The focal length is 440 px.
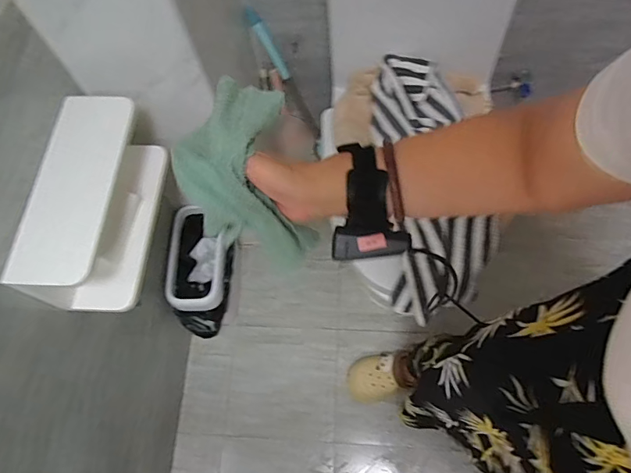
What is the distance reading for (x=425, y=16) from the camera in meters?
0.912

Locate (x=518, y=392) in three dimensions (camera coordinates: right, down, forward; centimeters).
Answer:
(25.9, 19.9, 56.5)

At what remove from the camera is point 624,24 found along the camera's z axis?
1.097 metres

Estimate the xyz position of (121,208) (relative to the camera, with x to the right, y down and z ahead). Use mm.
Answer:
(-332, -47, 757)

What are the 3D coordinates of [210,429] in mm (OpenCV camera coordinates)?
(-293, 539, 1235)

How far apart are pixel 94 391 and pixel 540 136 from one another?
2.855 ft

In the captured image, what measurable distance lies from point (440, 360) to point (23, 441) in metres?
0.669

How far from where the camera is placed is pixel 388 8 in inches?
35.83

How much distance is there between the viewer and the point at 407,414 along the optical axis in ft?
3.285

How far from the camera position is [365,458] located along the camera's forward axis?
119.5cm

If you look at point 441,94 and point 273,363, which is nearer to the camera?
point 441,94

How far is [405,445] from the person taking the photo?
1.194 metres

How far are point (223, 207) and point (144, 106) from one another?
48.3cm

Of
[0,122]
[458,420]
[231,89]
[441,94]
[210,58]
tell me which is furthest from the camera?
[210,58]

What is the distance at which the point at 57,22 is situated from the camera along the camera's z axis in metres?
0.649

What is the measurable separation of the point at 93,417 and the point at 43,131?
20.95 inches

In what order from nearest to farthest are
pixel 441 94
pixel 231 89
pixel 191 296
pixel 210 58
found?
pixel 231 89 → pixel 441 94 → pixel 191 296 → pixel 210 58

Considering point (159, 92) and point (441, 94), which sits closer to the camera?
point (159, 92)

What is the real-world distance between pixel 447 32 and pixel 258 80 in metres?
0.568

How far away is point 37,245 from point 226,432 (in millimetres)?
813

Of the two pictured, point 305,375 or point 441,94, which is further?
point 305,375

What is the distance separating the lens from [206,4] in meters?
1.084

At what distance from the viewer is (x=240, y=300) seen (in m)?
1.361
